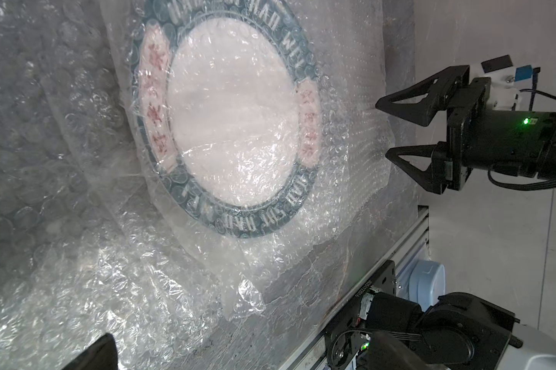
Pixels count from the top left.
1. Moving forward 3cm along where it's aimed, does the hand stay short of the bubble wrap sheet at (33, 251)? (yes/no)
Yes.
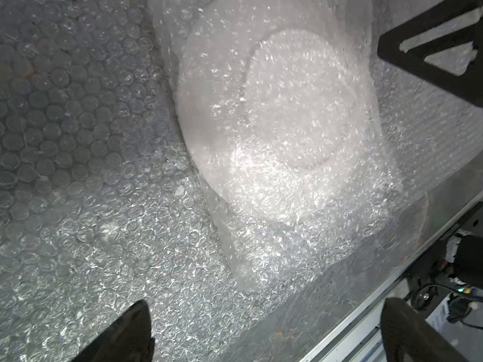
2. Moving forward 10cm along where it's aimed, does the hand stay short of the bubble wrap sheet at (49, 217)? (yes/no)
No.
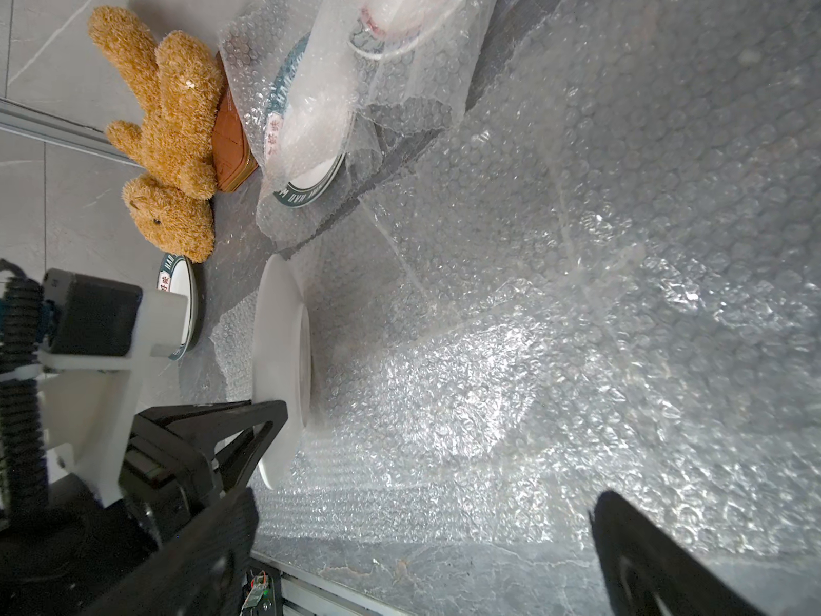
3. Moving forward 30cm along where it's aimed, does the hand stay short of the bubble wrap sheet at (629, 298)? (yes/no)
No.
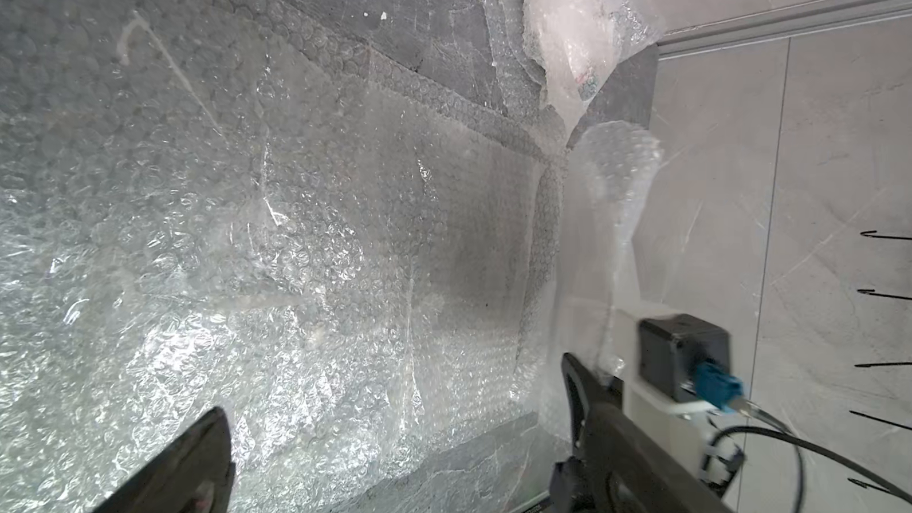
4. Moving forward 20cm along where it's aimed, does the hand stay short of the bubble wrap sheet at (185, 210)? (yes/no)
No.
